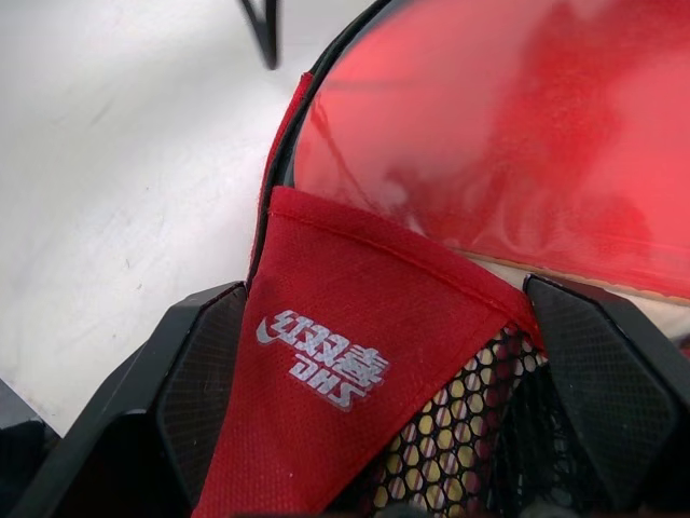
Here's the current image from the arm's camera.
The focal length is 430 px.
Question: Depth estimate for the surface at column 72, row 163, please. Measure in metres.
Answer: The depth is 0.221 m.

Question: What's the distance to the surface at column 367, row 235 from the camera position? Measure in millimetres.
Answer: The depth is 112 mm.

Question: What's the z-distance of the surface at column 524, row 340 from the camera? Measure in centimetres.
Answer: 9.7 cm, roughly.

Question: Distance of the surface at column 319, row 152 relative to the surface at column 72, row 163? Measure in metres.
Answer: ~0.162 m

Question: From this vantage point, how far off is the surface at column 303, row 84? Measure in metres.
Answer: 0.152 m.

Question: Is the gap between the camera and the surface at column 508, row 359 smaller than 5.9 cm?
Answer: Nope

